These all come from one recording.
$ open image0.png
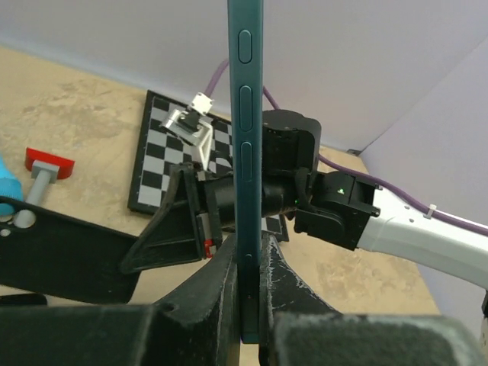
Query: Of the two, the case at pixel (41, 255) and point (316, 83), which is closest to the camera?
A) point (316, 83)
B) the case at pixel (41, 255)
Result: B) the case at pixel (41, 255)
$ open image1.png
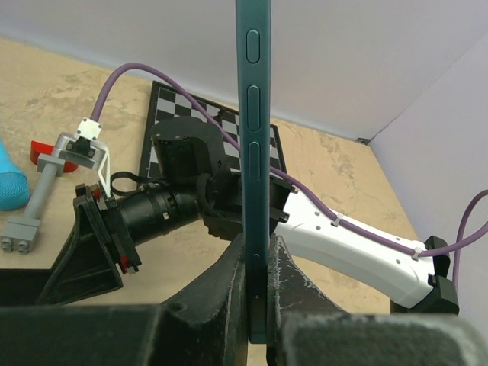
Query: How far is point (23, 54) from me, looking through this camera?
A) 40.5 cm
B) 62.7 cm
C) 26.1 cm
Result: B) 62.7 cm
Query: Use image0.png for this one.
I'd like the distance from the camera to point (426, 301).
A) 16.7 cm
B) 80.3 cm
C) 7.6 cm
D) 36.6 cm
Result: B) 80.3 cm
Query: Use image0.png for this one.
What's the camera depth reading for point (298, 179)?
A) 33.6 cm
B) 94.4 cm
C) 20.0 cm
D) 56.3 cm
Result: A) 33.6 cm
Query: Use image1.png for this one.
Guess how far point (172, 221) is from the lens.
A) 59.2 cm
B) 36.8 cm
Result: B) 36.8 cm
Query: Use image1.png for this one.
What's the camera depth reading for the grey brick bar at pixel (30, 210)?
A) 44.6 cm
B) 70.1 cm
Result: A) 44.6 cm
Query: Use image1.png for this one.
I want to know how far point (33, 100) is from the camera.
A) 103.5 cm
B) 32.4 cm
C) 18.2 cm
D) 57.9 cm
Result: D) 57.9 cm
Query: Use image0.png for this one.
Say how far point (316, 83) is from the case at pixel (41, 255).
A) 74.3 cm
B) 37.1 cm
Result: A) 74.3 cm
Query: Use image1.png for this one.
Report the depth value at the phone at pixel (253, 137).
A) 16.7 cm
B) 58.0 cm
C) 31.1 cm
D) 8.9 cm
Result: D) 8.9 cm
